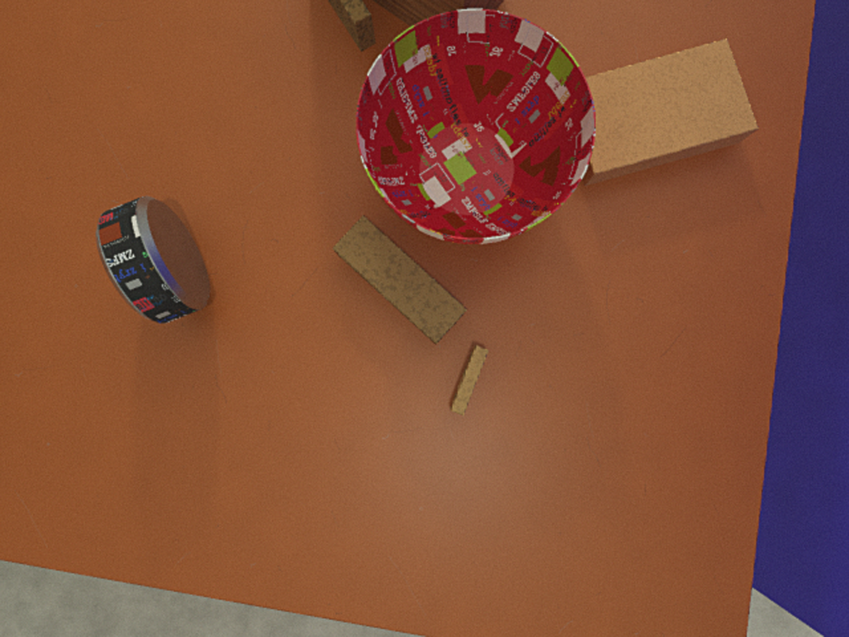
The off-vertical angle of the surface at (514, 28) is 5 degrees.
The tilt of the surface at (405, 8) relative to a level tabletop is 90 degrees.
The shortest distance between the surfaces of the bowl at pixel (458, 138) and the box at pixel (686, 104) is 23 mm.
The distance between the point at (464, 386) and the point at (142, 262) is 229 mm.
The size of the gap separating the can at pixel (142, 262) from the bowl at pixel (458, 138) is 141 mm.
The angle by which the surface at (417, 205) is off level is 52 degrees.
